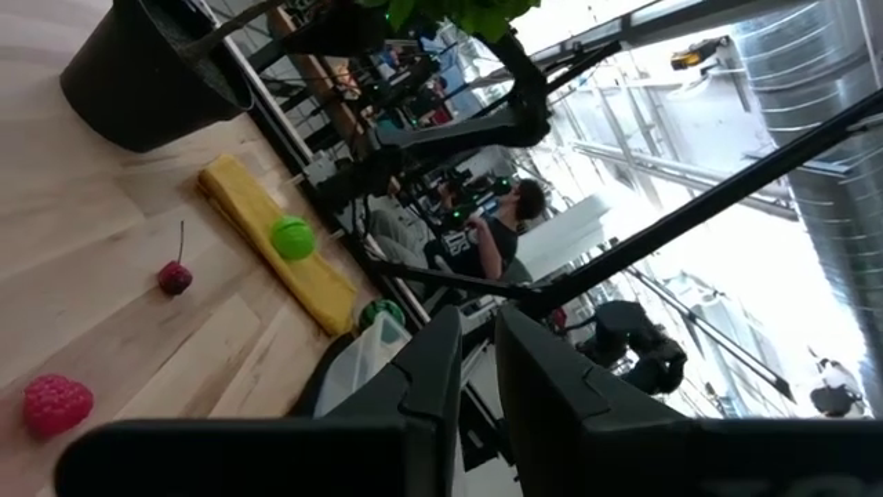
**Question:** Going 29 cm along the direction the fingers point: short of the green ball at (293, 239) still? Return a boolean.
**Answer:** true

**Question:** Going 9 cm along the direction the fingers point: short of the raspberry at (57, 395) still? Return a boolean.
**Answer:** false

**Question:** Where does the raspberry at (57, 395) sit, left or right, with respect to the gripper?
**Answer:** left

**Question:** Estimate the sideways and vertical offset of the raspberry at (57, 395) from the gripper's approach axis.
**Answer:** 18.9 cm left; 7.6 cm down

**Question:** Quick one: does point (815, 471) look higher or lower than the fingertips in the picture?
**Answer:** lower

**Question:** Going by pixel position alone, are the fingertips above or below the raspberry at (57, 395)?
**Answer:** above

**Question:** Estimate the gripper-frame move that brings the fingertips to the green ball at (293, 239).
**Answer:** 18.2 cm left; 10.2 cm down; 38.0 cm forward

